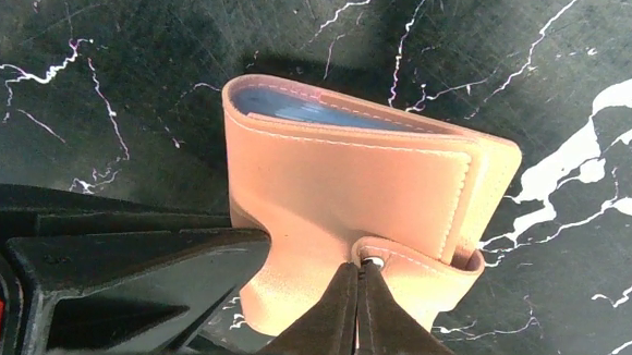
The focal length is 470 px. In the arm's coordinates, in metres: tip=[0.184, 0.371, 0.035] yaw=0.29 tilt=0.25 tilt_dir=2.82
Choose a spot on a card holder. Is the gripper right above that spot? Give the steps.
Card holder: at (364, 181)
Where the gripper would land: (369, 227)
Gap right in the image ≈ 0.000 m
Gap up in the image ≈ 0.031 m
Image right, in the arm's axes = (cos(yaw), sin(yaw)) = (cos(0.29), sin(0.29)) = (0.958, 0.286)
Image up, in the arm's axes = (-sin(yaw), cos(yaw)) = (-0.286, 0.958)
Move = gap right × image right + gap up × image up = 0.000 × (0.958, 0.286) + 0.031 × (-0.286, 0.958) = (-0.009, 0.030) m
New position = tip + move = (0.184, 0.371) + (-0.009, 0.030) = (0.175, 0.401) m
Distance to move = √((-0.009)² + 0.030²) = 0.031 m
Lined up (within 0.02 m)? 0.031 ≥ 0.02, so no
